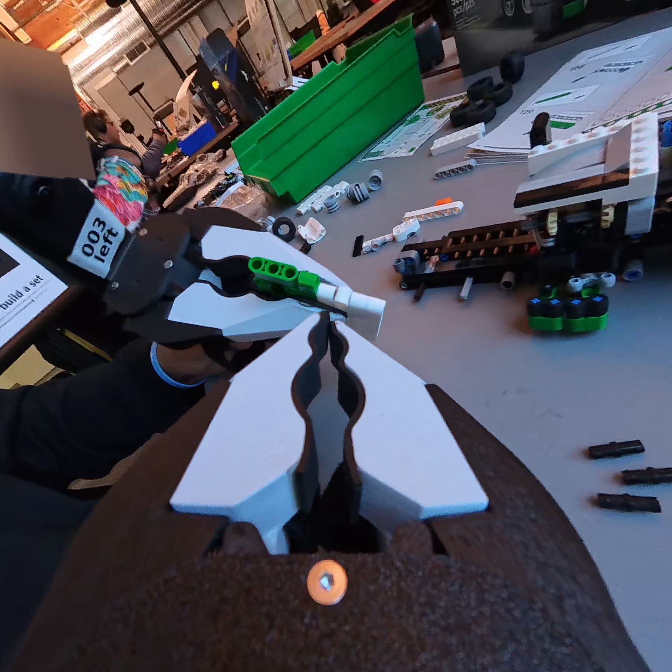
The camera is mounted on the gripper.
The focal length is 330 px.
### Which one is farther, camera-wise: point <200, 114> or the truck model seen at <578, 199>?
point <200, 114>

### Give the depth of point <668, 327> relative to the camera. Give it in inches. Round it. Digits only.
6

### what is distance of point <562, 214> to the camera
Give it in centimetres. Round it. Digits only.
16

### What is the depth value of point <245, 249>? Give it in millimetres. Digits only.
187

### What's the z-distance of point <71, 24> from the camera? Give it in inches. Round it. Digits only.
187

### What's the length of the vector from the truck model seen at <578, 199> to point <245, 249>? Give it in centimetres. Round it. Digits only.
16

